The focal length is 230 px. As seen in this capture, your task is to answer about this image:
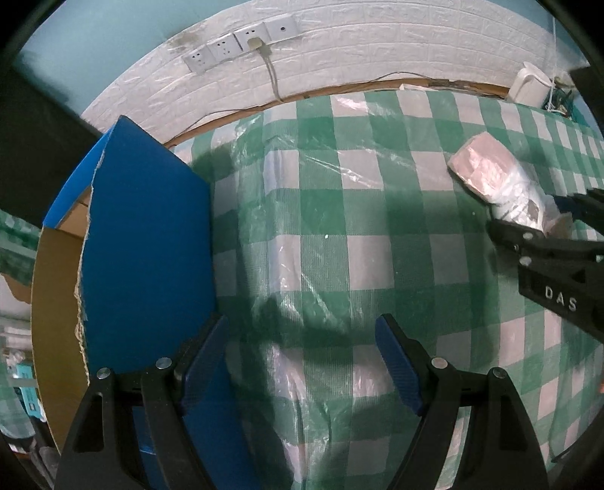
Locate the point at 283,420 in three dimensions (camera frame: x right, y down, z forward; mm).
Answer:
(-11, 107, 120)

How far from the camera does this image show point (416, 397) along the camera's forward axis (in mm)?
60

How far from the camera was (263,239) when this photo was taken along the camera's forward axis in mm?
157

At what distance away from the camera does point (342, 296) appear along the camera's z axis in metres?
0.139

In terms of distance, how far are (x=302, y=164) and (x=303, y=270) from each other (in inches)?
3.09

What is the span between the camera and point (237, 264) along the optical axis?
0.555 feet

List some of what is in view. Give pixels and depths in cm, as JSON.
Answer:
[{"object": "blue cardboard box", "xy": [147, 241], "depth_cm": 11.2}]

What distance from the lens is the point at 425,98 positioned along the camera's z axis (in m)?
0.149

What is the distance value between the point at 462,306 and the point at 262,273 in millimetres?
142

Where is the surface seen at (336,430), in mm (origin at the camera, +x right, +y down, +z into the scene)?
(23, 114, 116)

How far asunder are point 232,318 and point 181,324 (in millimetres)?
46

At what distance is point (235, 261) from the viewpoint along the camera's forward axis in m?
0.171

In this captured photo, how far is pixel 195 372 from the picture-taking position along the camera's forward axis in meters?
0.070

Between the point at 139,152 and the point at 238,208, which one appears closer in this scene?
the point at 139,152

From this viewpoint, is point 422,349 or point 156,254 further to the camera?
point 156,254

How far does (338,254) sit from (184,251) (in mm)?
105

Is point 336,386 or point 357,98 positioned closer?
point 336,386

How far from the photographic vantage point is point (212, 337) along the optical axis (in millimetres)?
90
